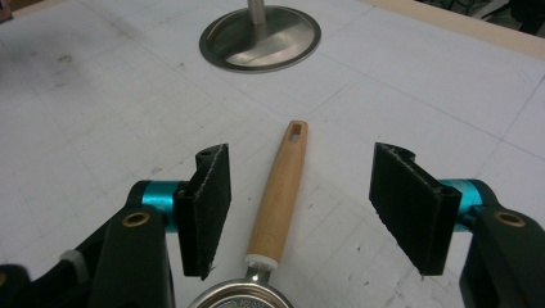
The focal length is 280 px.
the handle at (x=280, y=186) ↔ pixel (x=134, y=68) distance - 240 mm
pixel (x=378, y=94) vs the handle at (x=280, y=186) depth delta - 72 mm
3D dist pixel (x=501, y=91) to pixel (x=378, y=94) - 109 mm
